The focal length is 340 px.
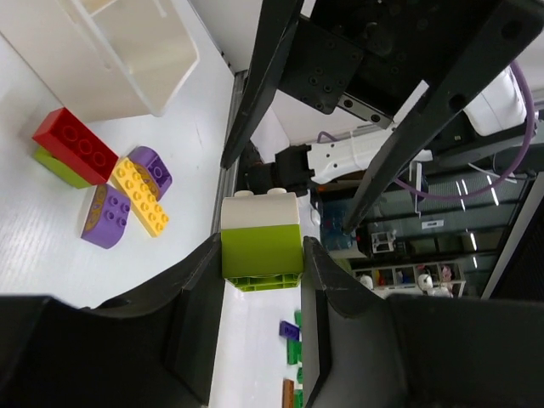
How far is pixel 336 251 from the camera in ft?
14.930

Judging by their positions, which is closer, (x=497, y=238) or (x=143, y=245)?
(x=143, y=245)

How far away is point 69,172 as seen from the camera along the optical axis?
0.293 meters

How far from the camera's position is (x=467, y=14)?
0.495 ft

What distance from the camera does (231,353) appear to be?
519 mm

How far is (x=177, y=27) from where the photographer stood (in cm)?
37.4

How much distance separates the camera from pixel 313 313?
0.268 ft

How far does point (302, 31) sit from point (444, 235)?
17.380 feet

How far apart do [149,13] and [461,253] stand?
218.80 inches

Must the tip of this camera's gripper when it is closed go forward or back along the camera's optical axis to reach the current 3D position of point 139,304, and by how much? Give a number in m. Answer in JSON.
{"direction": "back", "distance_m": 0.077}

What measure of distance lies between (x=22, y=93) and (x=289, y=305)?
661mm

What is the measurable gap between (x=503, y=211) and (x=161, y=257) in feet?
17.386

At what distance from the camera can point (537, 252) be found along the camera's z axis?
4265mm

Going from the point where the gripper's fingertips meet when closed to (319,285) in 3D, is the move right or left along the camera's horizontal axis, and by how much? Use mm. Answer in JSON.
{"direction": "right", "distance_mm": 19}

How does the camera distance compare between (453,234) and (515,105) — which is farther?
(453,234)

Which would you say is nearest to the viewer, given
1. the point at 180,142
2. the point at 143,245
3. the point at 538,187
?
the point at 143,245

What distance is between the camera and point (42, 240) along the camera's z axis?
11.00 inches

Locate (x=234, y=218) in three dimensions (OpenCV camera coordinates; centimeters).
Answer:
(-1.5, 0.4, 13.5)

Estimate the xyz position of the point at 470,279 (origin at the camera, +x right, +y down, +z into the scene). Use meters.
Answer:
(3.127, 1.137, 5.215)

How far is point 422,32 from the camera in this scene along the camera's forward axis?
6.42 inches

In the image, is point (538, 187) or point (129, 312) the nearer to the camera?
point (129, 312)

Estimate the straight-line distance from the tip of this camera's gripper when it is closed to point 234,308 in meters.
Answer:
0.428

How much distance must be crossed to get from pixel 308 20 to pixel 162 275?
154 mm

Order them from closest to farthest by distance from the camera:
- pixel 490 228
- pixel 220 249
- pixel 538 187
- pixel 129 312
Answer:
pixel 129 312, pixel 220 249, pixel 538 187, pixel 490 228

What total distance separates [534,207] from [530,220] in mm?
235

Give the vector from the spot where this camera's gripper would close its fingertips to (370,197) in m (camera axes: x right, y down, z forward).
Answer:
(0.055, -0.021, 0.019)

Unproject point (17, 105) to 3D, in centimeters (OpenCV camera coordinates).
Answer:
(-21.4, -8.5, 27.8)
